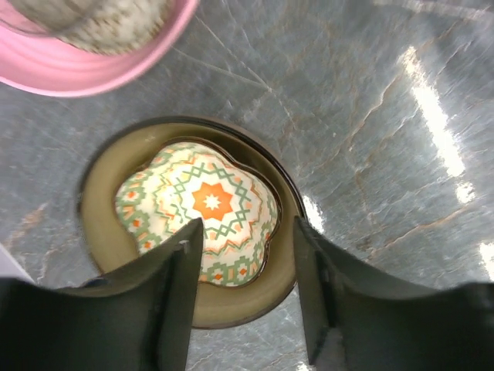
Relative to my fingers, the brown bowl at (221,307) is on my left.
